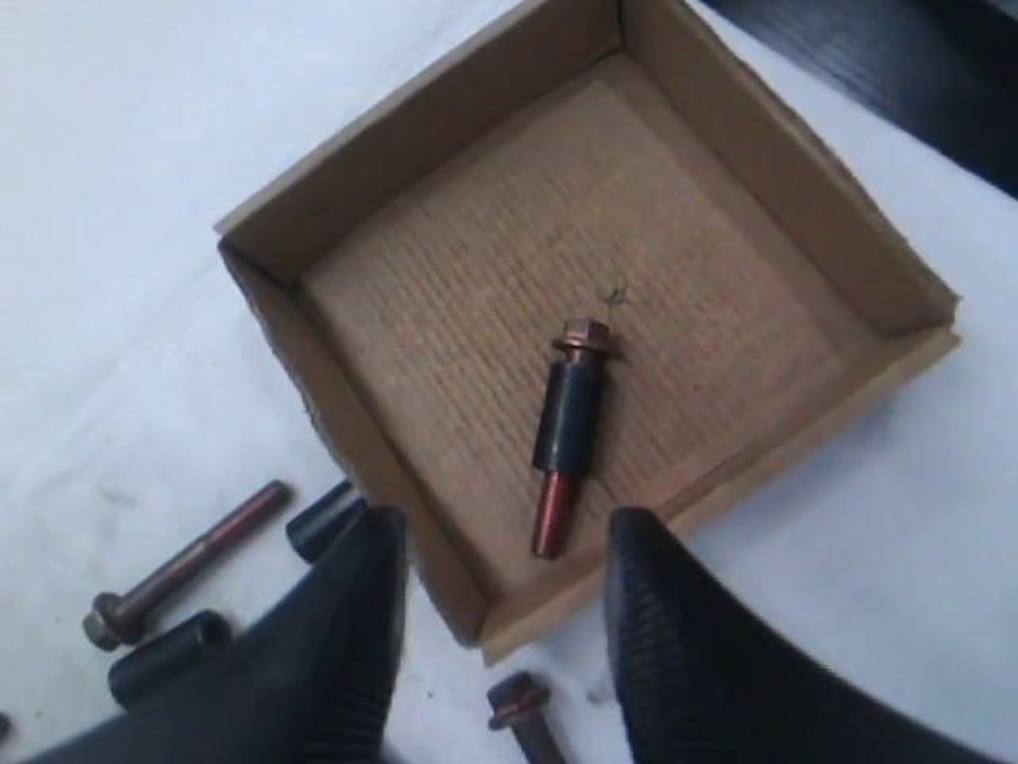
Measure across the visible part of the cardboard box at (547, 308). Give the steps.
Physical span: about 16.6 cm
Edge pixels: (334, 457), (809, 126)
Span in the image = sqrt((809 - 334)^2 + (457 - 126)^2) = 579 px
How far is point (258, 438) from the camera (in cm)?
27.0
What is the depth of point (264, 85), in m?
0.300
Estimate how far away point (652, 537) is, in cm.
10.4
